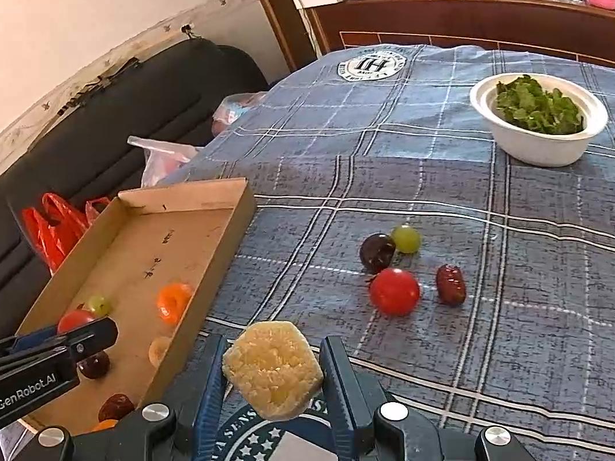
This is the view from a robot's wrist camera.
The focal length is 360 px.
How wide does the hand have to open to take the yellow chunk located at 273,365 in m? Answer in JSON.
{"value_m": 0.031}

Give me the range from the camera to the yellow chunk located at 273,365. I need it in m. Answer in JSON.
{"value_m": 0.104}

From the camera, how far is the date located at 449,279 in m? Answer in JSON.
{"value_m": 0.217}

